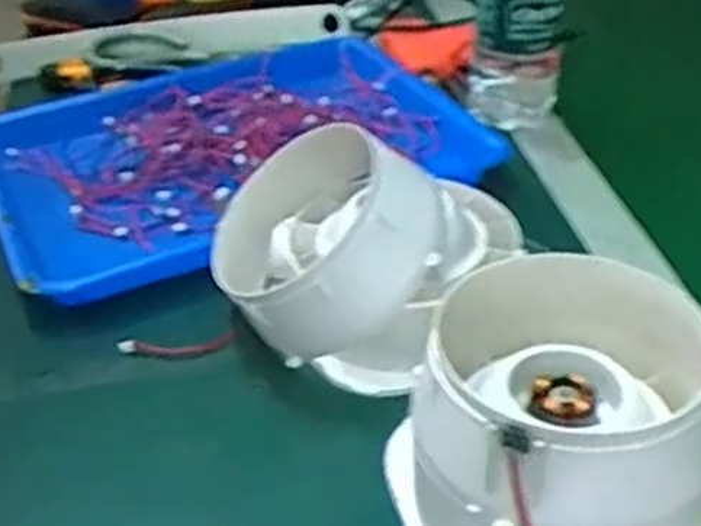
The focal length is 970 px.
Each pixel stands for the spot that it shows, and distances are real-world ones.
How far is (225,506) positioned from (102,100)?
1.342 ft

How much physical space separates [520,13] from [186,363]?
34.6cm

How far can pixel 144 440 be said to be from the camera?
494 millimetres

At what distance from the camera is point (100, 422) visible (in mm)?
507

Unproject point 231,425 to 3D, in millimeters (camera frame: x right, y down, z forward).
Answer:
(-61, 83, 497)

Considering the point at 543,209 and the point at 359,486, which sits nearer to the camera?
the point at 359,486

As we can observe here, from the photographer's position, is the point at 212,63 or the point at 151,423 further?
the point at 212,63

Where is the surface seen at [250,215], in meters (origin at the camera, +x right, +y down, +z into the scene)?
(-0.058, -0.027, 0.562)

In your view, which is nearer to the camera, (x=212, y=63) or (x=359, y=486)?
(x=359, y=486)

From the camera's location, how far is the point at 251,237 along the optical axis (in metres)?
0.564

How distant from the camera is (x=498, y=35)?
711 mm

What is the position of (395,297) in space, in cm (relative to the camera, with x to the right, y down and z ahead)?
(2.3, 1.7, 49.0)

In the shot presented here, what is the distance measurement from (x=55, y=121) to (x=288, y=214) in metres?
0.292

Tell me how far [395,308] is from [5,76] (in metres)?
0.488

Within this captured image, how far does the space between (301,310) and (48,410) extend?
148mm

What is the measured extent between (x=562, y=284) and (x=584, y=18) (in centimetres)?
50.4

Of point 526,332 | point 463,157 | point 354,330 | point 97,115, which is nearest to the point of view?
point 526,332

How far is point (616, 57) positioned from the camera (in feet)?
2.982

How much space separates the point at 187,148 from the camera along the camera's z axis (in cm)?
70.8

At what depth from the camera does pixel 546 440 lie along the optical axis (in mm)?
355

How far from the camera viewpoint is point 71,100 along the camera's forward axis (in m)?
0.762

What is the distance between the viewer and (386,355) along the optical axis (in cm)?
50.9

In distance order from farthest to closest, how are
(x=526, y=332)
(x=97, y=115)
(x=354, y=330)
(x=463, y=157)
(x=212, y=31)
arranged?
(x=212, y=31) > (x=97, y=115) > (x=463, y=157) > (x=354, y=330) > (x=526, y=332)
